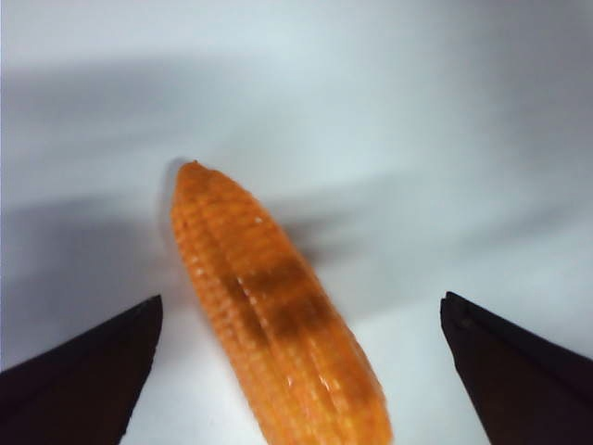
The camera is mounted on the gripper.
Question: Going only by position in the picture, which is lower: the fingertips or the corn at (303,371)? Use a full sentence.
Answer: In the picture, the corn at (303,371) appears lower than the fingertips.

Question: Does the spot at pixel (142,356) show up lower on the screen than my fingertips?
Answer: Yes.

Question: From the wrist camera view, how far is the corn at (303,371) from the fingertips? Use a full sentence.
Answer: From the fingertips, the distance to the corn at (303,371) comes to 26mm.

